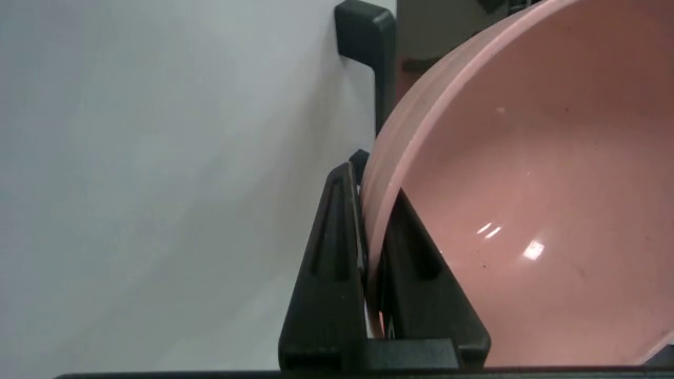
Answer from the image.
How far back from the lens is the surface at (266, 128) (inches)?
The estimated depth of the surface at (266, 128) from the camera is 4.8 inches.
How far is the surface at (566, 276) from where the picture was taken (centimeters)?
The surface at (566, 276) lies at roughly 14.9 centimeters from the camera.
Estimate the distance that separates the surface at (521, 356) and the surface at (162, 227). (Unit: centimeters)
distance from the surface at (521, 356) to the surface at (162, 227) is roughly 14.5 centimeters
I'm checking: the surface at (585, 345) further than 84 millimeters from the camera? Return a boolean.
true
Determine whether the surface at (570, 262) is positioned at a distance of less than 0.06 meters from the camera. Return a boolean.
false
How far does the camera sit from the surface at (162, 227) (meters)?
The surface at (162, 227) sits 0.107 meters from the camera.
